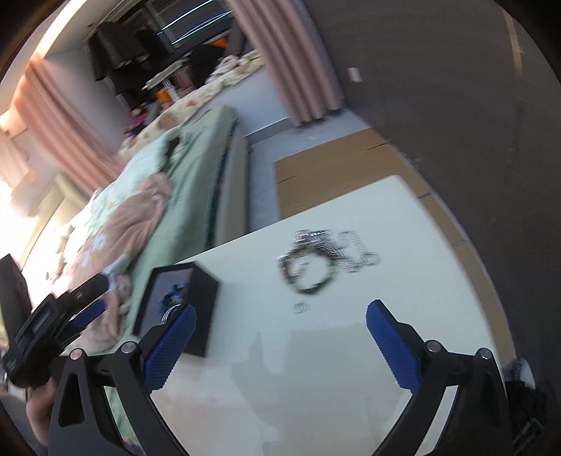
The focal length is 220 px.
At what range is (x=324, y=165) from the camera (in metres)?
1.112

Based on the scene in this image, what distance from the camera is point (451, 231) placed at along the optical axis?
602 mm

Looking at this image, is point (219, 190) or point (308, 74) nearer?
point (219, 190)

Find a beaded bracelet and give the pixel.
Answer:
[309, 277]

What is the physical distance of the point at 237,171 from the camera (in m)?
1.056

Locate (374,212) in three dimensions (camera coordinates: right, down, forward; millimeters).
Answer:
(123, -37, 261)

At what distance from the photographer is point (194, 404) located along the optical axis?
20.1 centimetres

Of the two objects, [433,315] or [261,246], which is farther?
[261,246]

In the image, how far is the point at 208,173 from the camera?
29.15 inches

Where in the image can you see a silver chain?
[358, 253]

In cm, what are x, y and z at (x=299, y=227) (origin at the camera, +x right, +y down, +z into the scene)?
(2.7, -1.9, 30.4)

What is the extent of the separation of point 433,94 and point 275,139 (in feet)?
4.296

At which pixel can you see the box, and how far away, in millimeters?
(202, 316), 254 millimeters

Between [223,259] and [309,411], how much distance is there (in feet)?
0.824

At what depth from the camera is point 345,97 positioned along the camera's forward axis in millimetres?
1319

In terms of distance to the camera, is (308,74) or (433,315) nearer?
(433,315)

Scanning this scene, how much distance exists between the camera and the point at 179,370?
239 mm

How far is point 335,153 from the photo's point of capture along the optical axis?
1142 millimetres

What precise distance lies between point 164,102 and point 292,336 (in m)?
1.979

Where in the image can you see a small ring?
[301, 307]

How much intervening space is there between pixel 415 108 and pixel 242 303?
85.5 cm
